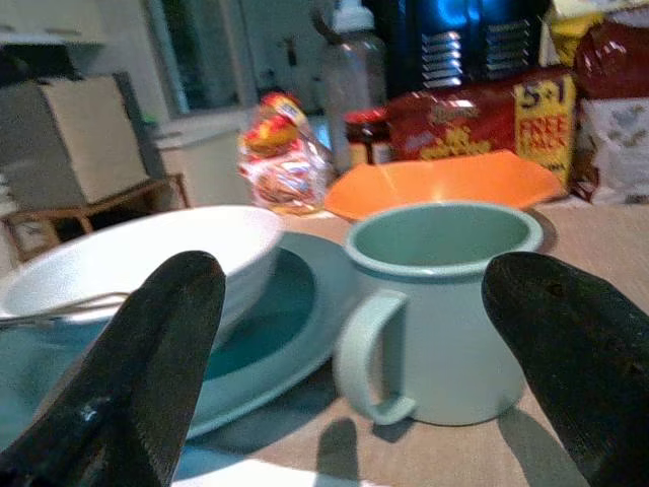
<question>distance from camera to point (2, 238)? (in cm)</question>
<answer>Roughly 152.4 centimeters.</answer>
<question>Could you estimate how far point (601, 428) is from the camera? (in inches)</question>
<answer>Somewhere near 2.6 inches.</answer>
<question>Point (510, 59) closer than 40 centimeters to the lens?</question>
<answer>No.</answer>
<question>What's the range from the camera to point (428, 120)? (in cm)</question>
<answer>The depth is 42.7 centimeters.</answer>
